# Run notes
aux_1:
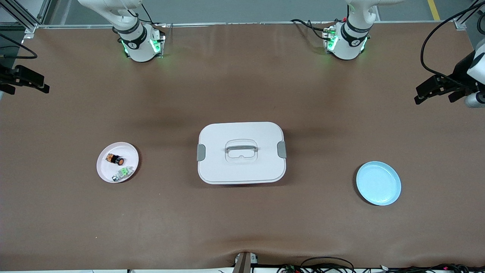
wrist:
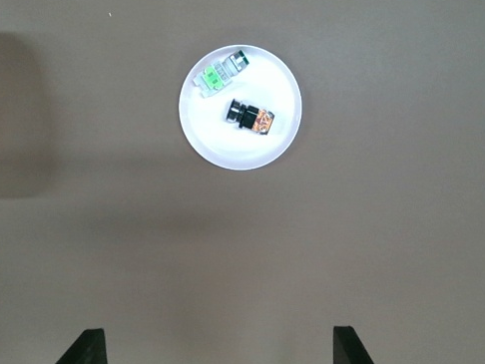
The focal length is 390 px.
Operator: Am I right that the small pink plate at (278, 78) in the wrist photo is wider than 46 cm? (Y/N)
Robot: N.
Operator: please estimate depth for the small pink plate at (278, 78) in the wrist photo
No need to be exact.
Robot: I'd estimate 58 cm.
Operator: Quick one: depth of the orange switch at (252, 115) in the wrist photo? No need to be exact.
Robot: Approximately 57 cm.
